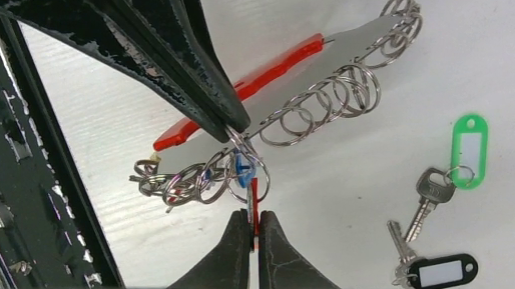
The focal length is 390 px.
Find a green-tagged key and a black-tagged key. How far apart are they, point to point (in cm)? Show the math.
Green-tagged key: pixel (469, 130), depth ≈ 24.7 cm
Black-tagged key: pixel (454, 270), depth ≈ 26.6 cm
Gap in the image plane ≈ 9.4 cm
Depth gap = 26.6 - 24.7 = 1.9 cm
Straight-line distance = √(gap in the image plane² + depth gap²) = √(9.4² + 1.9²) = 9.6 cm
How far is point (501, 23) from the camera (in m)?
0.23
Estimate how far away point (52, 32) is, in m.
0.09
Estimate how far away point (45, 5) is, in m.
0.09
